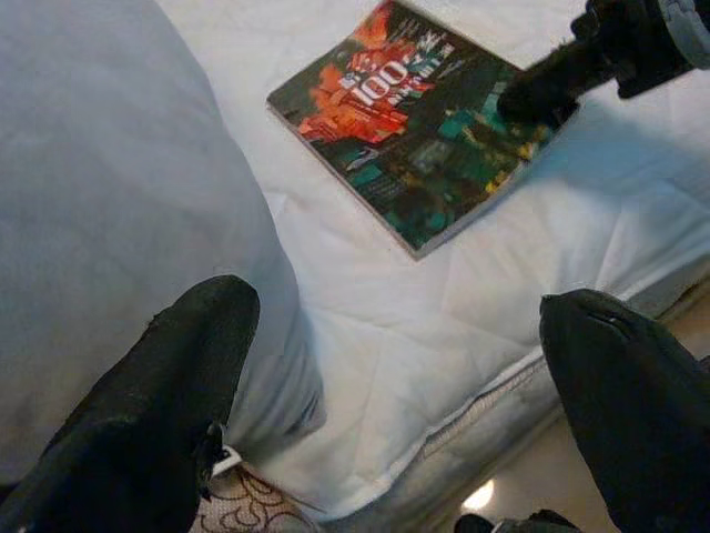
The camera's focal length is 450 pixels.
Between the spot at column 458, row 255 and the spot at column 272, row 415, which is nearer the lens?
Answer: The spot at column 272, row 415.
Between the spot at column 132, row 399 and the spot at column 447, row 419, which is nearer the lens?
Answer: The spot at column 132, row 399.
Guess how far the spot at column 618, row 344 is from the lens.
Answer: 75 mm.
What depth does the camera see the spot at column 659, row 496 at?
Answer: 64 mm.
